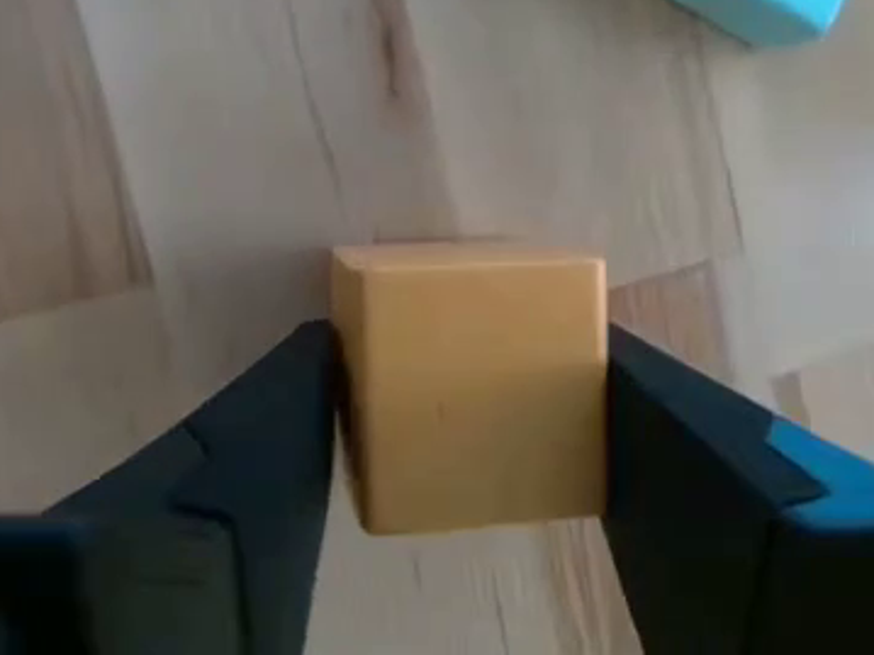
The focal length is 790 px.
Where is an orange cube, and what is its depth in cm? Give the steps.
Position in the image: (468, 383)
Opposite edges: (349, 391), (604, 380)
Apparent size = sqrt((604 - 349)**2 + (391 - 380)**2) = 255 px
Actual size ~ 2.9 cm
Depth = focal length * actual size / apparent size = 790 * 2.9 / 255 = 9.0 cm
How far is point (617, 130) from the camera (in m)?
0.12
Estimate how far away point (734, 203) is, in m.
0.12
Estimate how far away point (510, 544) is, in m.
0.12
